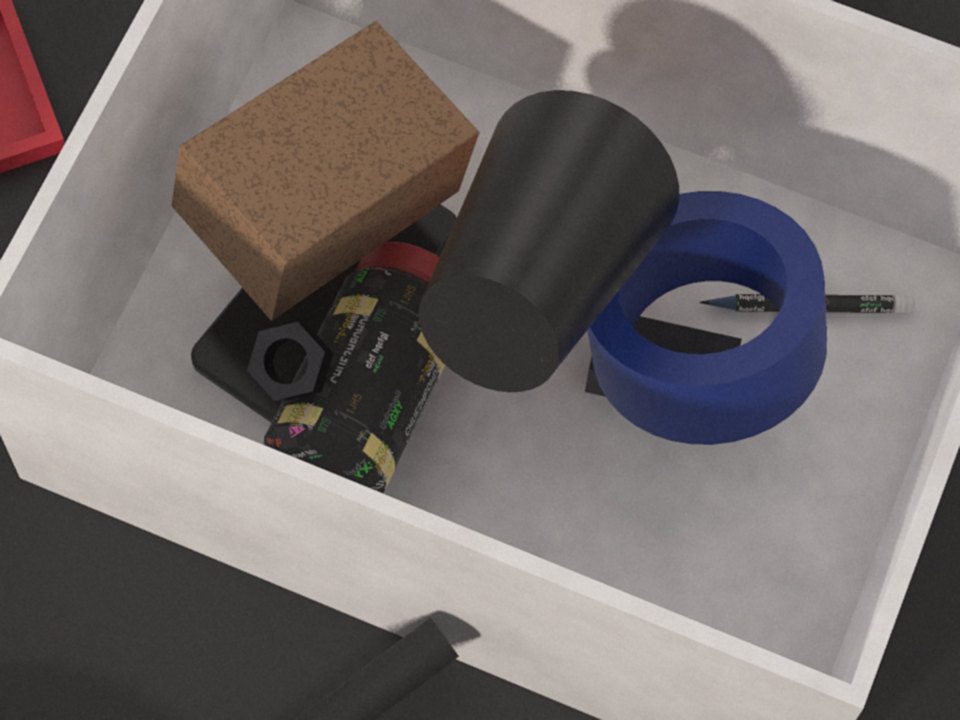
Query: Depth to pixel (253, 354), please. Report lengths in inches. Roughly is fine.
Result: 43
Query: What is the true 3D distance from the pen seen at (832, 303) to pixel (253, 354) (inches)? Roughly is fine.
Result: 12
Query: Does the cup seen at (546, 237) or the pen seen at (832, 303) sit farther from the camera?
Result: pen
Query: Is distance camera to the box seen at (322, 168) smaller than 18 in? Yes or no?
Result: no
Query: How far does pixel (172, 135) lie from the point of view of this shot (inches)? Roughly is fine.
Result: 45
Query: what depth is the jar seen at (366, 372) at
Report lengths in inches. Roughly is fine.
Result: 43
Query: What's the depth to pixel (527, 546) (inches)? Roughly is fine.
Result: 45
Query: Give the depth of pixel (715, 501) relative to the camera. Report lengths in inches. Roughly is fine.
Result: 46
